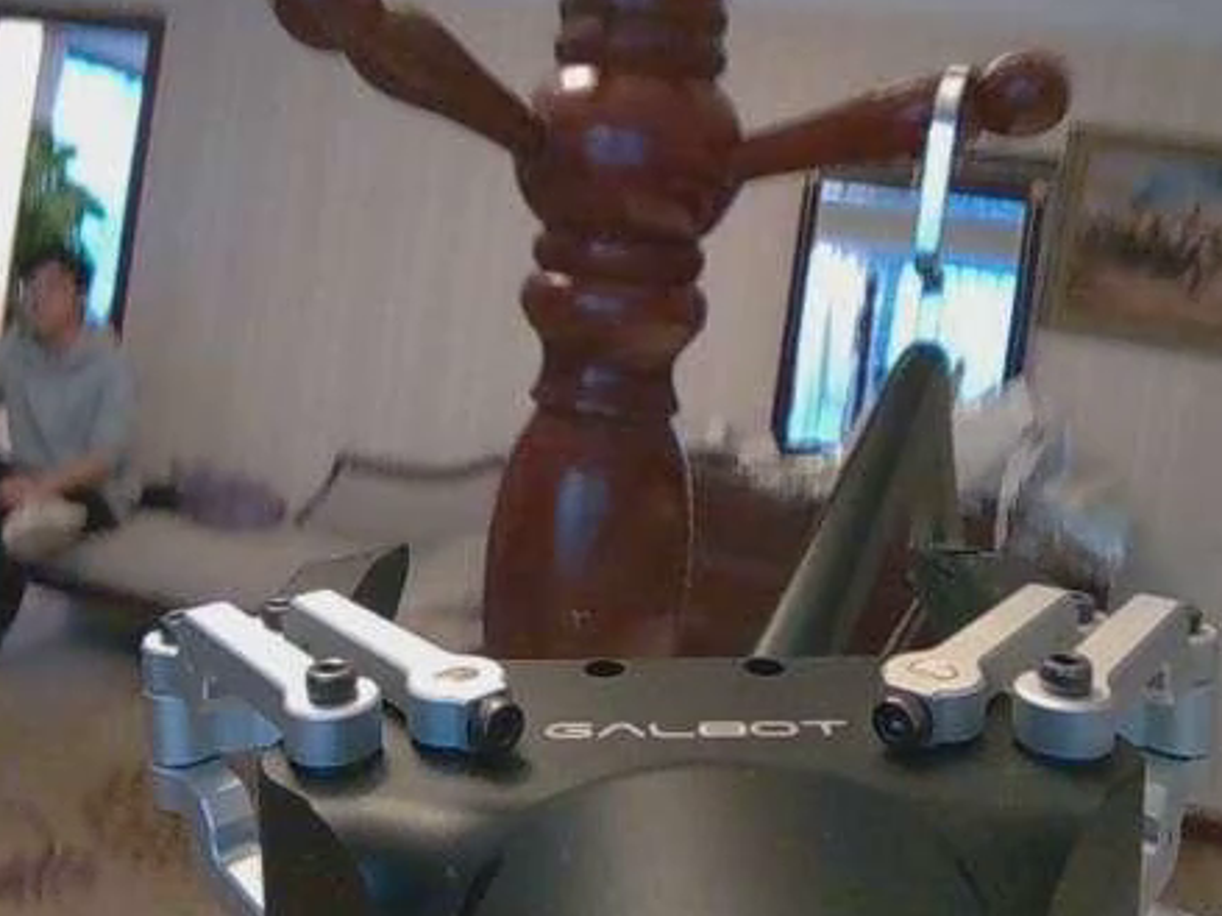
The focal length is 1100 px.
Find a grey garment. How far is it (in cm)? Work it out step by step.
Position in the image: (70, 402)
Opposite edges: (22, 467), (127, 362)
Apparent size = √((127 - 22)² + (467 - 362)²) = 148 px
Real size ≈ 40.8 cm
Depth = focal length × real size / apparent size = 1100 × 40.8 / 148 = 303.2 cm
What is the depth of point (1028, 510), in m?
2.771
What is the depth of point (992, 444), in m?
2.870
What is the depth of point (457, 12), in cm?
369.2
